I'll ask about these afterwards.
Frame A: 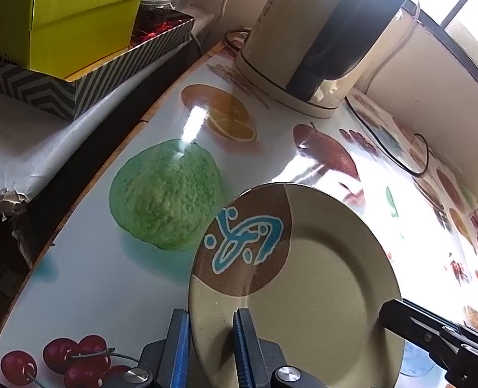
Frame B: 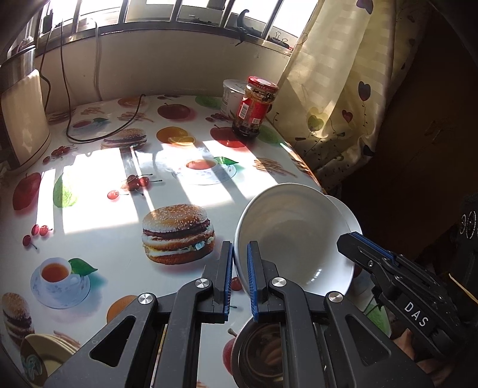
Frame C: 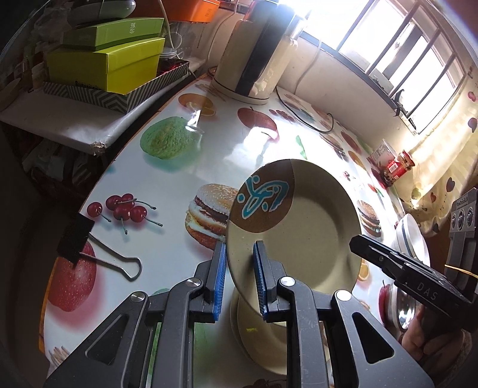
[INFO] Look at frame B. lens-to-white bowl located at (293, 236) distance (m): 0.161
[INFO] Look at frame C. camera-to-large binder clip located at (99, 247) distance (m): 0.133
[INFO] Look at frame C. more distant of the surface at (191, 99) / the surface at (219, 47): surface at (219, 47)
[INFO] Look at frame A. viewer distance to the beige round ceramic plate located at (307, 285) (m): 0.150
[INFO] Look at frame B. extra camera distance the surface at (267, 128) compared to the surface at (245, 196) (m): 0.165
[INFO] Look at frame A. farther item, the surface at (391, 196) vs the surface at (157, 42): surface at (391, 196)
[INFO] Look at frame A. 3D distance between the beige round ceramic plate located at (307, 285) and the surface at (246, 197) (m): 0.056
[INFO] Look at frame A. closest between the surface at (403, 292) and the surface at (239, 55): surface at (403, 292)
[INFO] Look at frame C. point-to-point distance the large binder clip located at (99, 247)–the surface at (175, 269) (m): 0.079
